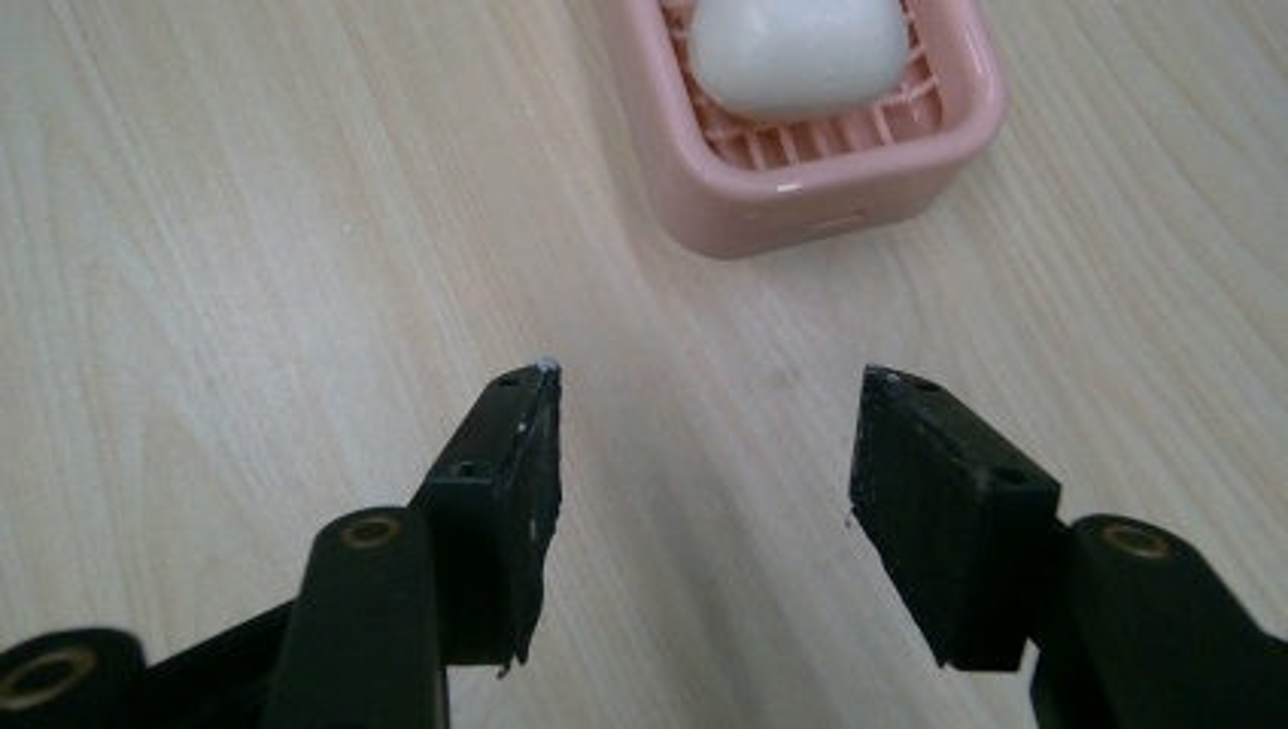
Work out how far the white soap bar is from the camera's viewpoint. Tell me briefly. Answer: Close to 144 millimeters.
